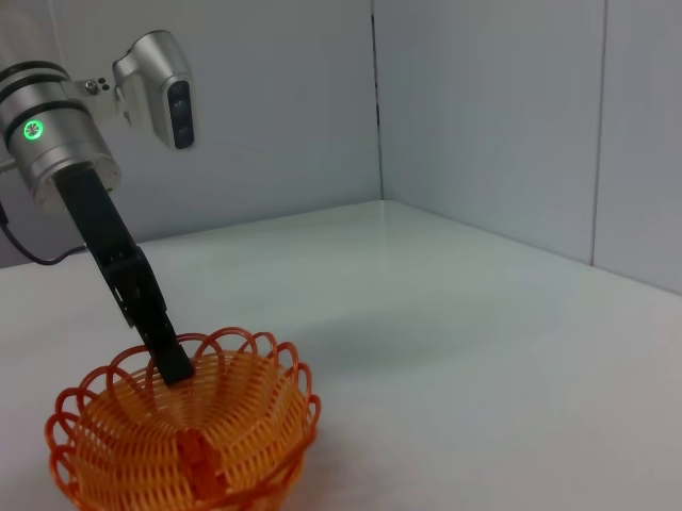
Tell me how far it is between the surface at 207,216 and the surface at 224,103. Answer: 14.5cm
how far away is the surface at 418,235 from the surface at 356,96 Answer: 25.6cm
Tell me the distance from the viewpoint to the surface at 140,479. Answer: 31.2cm
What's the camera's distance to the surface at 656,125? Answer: 50.6cm
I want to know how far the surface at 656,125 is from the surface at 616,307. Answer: 14.5cm
